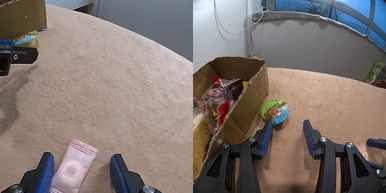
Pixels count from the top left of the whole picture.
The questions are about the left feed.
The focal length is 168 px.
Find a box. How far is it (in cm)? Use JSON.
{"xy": [14, 12], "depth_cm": 18.3}
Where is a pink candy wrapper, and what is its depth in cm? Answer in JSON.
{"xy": [72, 173], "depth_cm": 11.5}
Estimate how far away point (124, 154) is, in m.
0.13
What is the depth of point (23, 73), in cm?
18.0
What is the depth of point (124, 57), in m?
0.20
